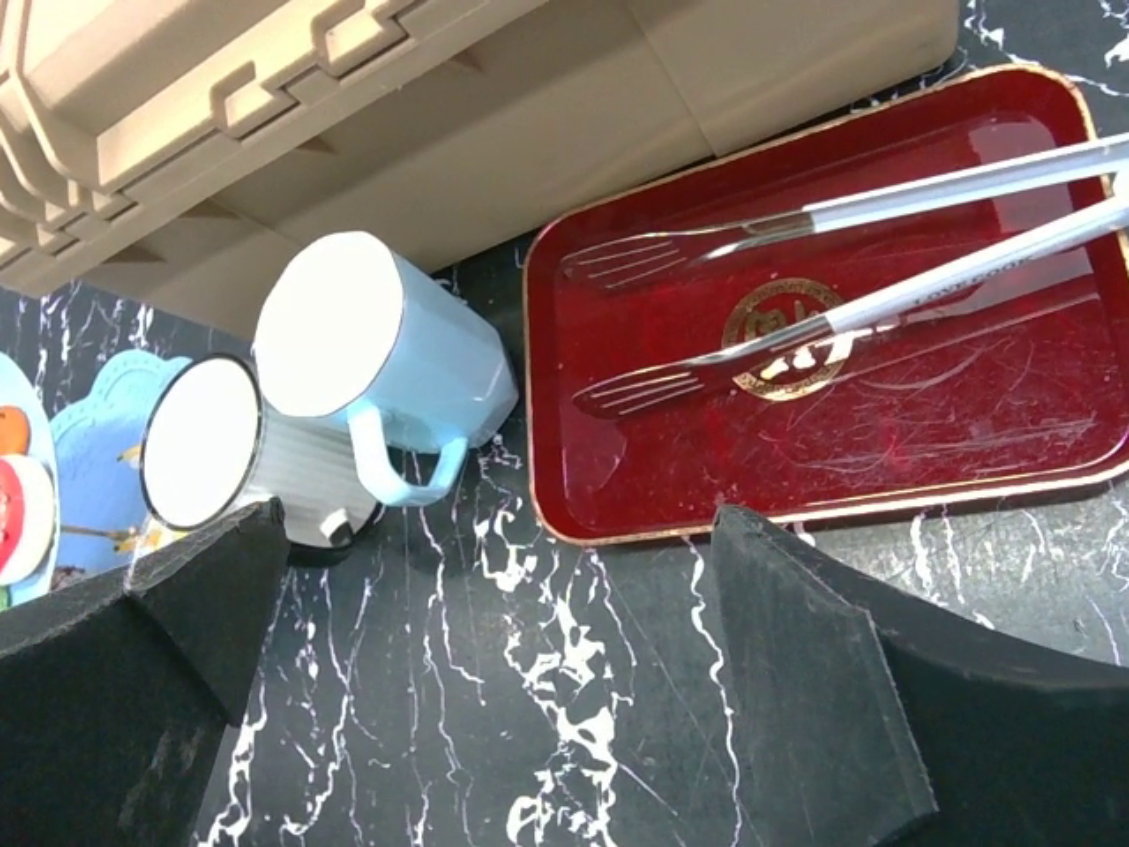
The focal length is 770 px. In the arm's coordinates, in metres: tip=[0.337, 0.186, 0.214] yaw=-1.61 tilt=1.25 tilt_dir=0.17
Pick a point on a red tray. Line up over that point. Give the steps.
Red tray: pixel (1001, 401)
Spot straight below the gripper: (767, 602)
Error right in the picture ≈ 0.095 m
Error up in the picture ≈ 0.068 m
Picture right, in the arm's axes = (cos(yaw), sin(yaw)) = (cos(-1.61), sin(-1.61)) = (-0.039, -0.999)
Picture up, in the arm's axes = (-sin(yaw), cos(yaw)) = (0.999, -0.039)
Move = error right · picture right + error up · picture up = 0.095 · (-0.039, -0.999) + 0.068 · (0.999, -0.039) = (0.064, -0.098) m
Goal = tip + move = (0.337, 0.186) + (0.064, -0.098) = (0.401, 0.088) m
Length of the move = √(0.064² + (-0.098)²) = 0.117 m
Lined up before moving (within 0.02 m)? 0.117 ≥ 0.02, so no
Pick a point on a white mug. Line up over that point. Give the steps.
White mug: pixel (383, 362)
Spot straight below the gripper: (767, 602)
Error right in the picture ≈ -0.109 m
Error up in the picture ≈ 0.090 m
Picture right, in the arm's axes = (cos(yaw), sin(yaw)) = (cos(-1.61), sin(-1.61)) = (-0.039, -0.999)
Picture up, in the arm's axes = (-sin(yaw), cos(yaw)) = (0.999, -0.039)
Move = error right · picture right + error up · picture up = -0.109 · (-0.039, -0.999) + 0.090 · (0.999, -0.039) = (0.094, 0.105) m
Goal = tip + move = (0.337, 0.186) + (0.094, 0.105) = (0.431, 0.291) m
Length of the move = √(0.094² + 0.105²) = 0.141 m
Lined up before moving (within 0.02 m)? 0.141 ≥ 0.02, so no
